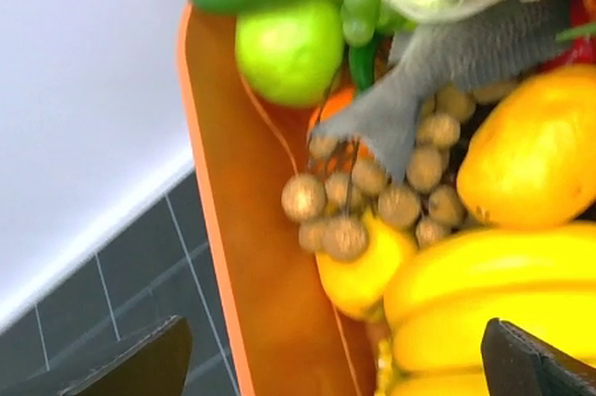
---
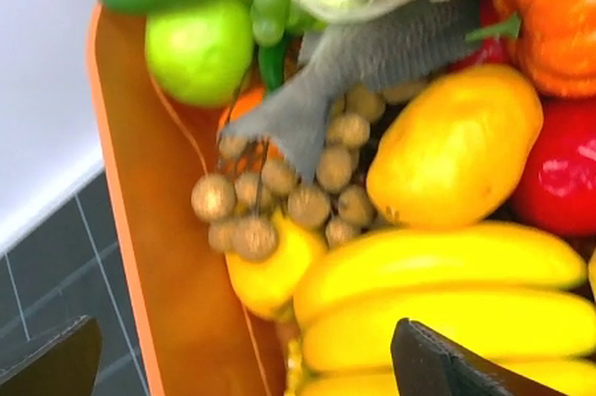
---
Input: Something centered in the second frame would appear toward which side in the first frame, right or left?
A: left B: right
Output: B
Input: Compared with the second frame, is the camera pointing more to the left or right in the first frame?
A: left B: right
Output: A
